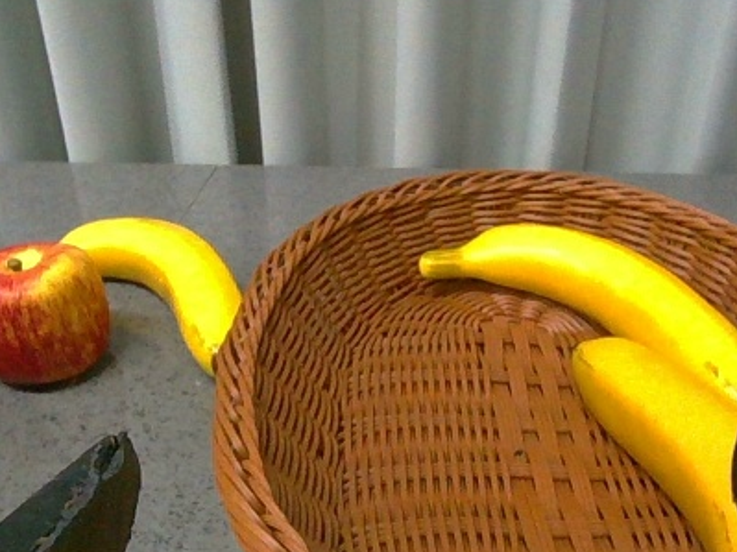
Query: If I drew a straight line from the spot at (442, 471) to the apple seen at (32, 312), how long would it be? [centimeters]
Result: Estimated: 20.4 cm.
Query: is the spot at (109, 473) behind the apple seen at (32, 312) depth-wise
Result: Nope.
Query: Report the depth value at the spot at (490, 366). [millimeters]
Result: It's about 369 mm away.
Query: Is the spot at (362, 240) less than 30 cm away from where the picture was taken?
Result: Nope.
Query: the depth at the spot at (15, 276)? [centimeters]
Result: About 34.9 cm from the camera.
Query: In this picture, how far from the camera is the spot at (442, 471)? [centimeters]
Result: Close to 30.5 cm.
